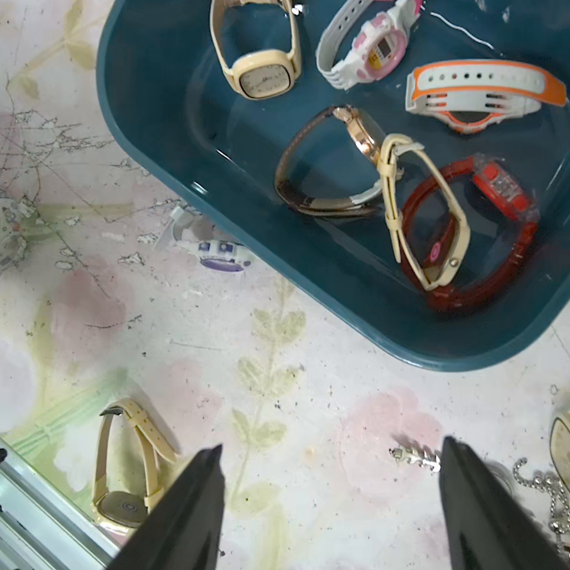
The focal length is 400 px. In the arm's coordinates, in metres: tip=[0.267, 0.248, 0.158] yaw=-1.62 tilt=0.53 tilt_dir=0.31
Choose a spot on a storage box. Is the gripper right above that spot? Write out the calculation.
Storage box: pixel (147, 98)
Spot straight below the gripper: (380, 344)
Offset right in the picture ≈ -0.129 m
Offset up in the picture ≈ 0.131 m
Picture right, in the arm's axes = (cos(yaw), sin(yaw)) = (cos(-1.62), sin(-1.62)) = (-0.049, -0.999)
Picture up, in the arm's axes = (-sin(yaw), cos(yaw)) = (0.999, -0.049)
Move = offset right × picture right + offset up × picture up = -0.129 × (-0.049, -0.999) + 0.131 × (0.999, -0.049) = (0.137, 0.122) m
New position = tip + move = (0.267, 0.248) + (0.137, 0.122) = (0.404, 0.370) m
Length of the move = √(0.137² + 0.122²) = 0.183 m
Lined up (within 0.02 m)? 0.183 ≥ 0.02, so no
